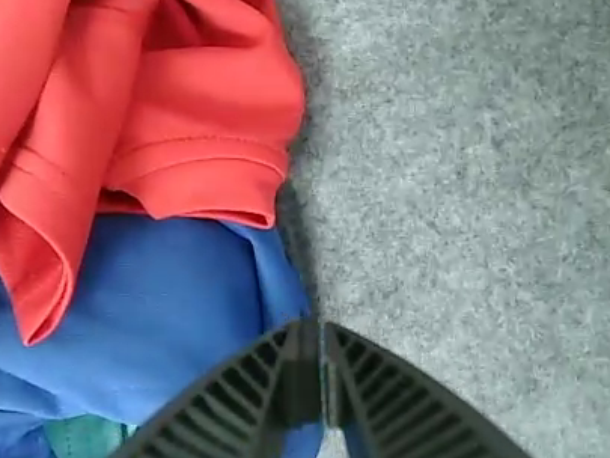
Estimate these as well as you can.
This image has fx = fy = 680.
The distance between the lens and the blue shirt seen at column 134, row 341 is 205 millimetres.
In the depth comparison of the spot at pixel column 478, row 53 and the red shirt seen at column 44, row 86, the closer one is the red shirt seen at column 44, row 86.
The distance between the camera and the spot at pixel column 508, row 424 comes out to 261 millimetres.
Comparing the spot at pixel column 574, row 178 and the spot at pixel column 18, row 387, the smaller distance from the camera belongs to the spot at pixel column 18, row 387.
The depth of the spot at pixel column 297, row 219 is 272 millimetres.
